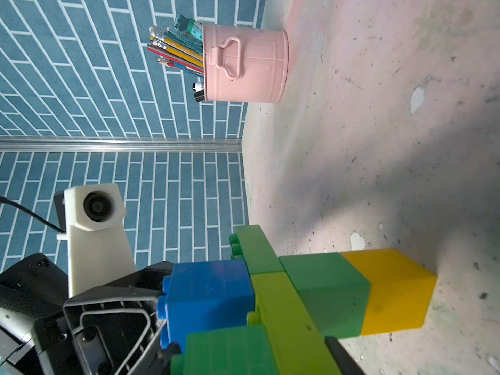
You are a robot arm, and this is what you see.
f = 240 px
> From the jaws, how far left or right is the blue brick located at x=209, y=298? Use centimetres.
left: 1.7 cm
> vertical offset, wrist-cam image, gripper line to the lime bar located at x=288, y=324
Use centimetres.
up: 1.7 cm
> How far forward until the jaws are level with the blue brick located at x=209, y=298? Use centimetres.
1.2 cm
> Up or down, going by the wrist camera, to point the end effector at the blue brick located at x=209, y=298?
up
> How far sideways must you move the gripper to be aligned with the lime bar located at x=288, y=324? Use centimetres.
right: 1.4 cm
> Lateral shift needed to align the end effector with the green brick located at x=227, y=367? Use centimetres.
left: 0.6 cm
